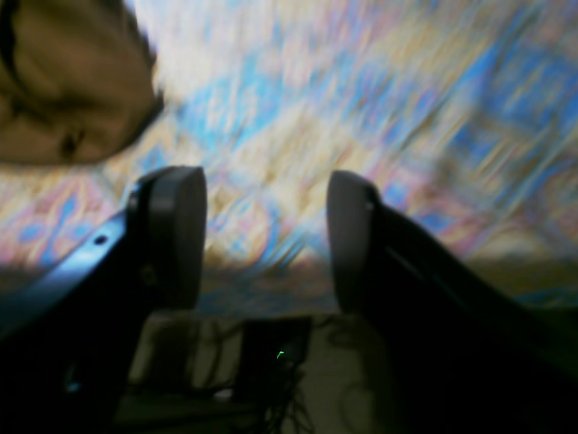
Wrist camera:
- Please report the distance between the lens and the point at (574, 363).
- About 51 mm
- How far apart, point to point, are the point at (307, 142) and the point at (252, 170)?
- About 49 mm
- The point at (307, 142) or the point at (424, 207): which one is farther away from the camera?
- The point at (307, 142)
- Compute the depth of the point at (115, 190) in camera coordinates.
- About 252 mm
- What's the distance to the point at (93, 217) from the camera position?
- About 241 mm
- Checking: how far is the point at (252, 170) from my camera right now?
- About 251 mm
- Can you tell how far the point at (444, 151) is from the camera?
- About 246 mm
